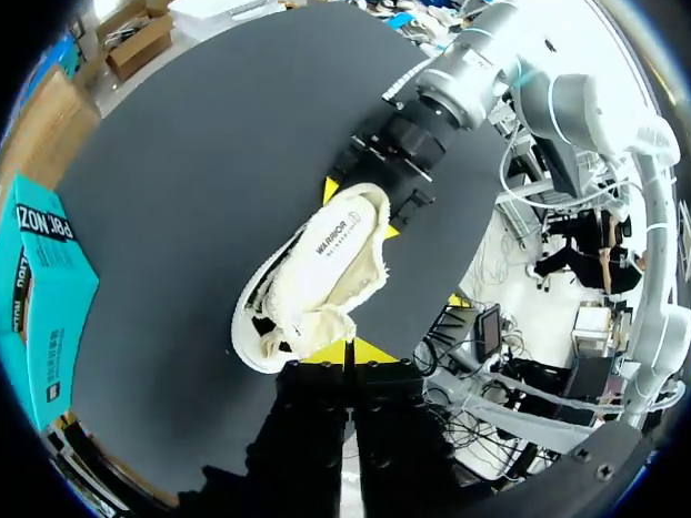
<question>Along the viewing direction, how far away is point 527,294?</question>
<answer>about 162.7 cm</answer>
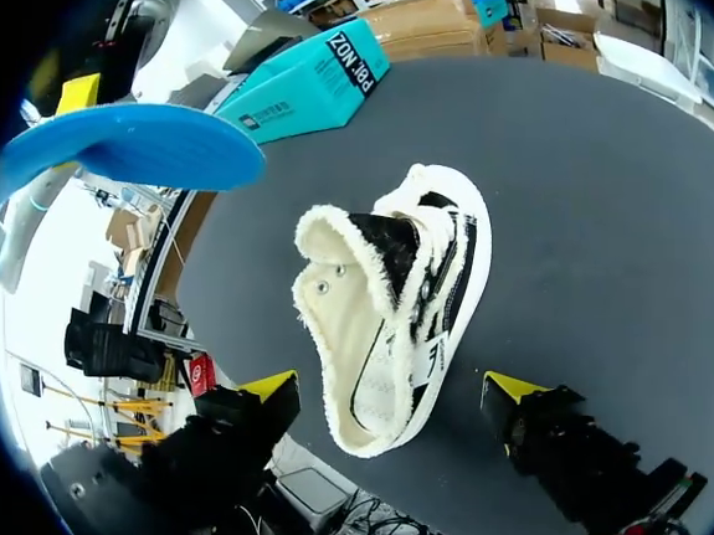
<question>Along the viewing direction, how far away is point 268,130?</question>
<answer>about 49.9 cm</answer>
